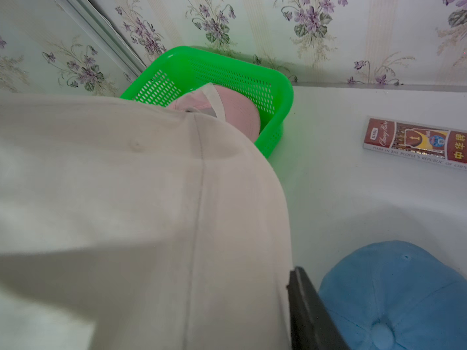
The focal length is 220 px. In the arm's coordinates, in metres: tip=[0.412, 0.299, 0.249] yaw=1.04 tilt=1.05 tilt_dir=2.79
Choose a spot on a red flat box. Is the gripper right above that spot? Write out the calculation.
Red flat box: pixel (446, 149)
Spot straight below the gripper: (315, 295)
Gap right in the image ≈ 0.204 m
Gap up in the image ≈ 0.165 m
Image right, in the arm's axes = (cos(yaw), sin(yaw)) = (cos(1.04), sin(1.04)) = (0.506, 0.862)
Image up, in the arm's axes = (-sin(yaw), cos(yaw)) = (-0.862, 0.506)
Move = gap right × image right + gap up × image up = 0.204 × (0.506, 0.862) + 0.165 × (-0.862, 0.506) = (-0.039, 0.259) m
Goal = tip + move = (0.412, 0.299) + (-0.039, 0.259) = (0.373, 0.558) m
Length of the move = √((-0.039)² + 0.259²) = 0.262 m
Lined up (within 0.02 m)? 0.262 ≥ 0.02, so no
